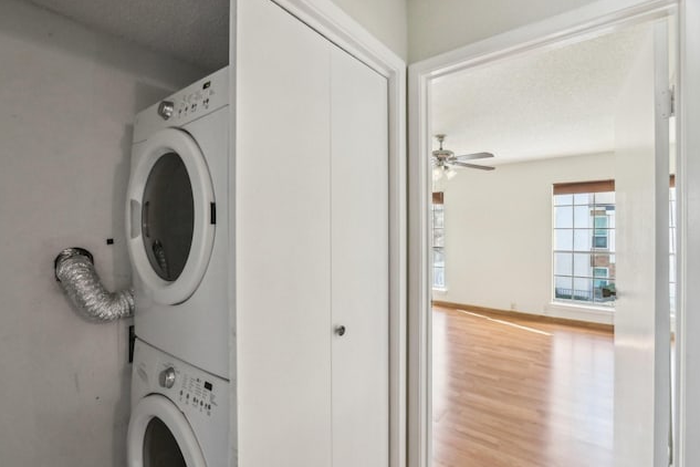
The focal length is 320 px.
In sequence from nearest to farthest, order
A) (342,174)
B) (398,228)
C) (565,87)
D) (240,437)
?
1. (240,437)
2. (342,174)
3. (398,228)
4. (565,87)

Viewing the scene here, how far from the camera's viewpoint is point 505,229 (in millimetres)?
5061

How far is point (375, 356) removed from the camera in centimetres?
133

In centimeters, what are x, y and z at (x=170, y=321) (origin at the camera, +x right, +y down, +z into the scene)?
(-62, 30, 111)

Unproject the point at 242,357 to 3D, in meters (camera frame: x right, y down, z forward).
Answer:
(-0.27, 0.32, 0.82)

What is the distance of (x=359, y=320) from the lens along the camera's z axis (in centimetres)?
125

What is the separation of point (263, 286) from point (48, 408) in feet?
3.80

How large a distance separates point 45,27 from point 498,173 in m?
5.24

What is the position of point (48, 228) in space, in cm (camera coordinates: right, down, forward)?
(-120, -2, 128)

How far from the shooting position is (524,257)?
193 inches

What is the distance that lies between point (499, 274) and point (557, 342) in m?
1.47

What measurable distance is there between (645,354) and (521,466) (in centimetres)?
114

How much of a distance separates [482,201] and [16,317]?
5377 mm

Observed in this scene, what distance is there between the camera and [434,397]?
8.34 ft

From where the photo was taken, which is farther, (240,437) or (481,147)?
(481,147)

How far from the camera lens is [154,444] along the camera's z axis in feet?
3.90

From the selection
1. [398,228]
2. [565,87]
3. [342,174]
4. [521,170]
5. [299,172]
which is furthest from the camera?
[521,170]

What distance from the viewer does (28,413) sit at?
1.21 meters

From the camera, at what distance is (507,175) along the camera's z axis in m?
5.03

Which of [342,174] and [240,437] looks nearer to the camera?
[240,437]

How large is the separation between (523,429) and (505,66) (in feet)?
7.80

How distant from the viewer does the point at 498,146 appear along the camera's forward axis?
3.97 meters

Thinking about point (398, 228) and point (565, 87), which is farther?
point (565, 87)
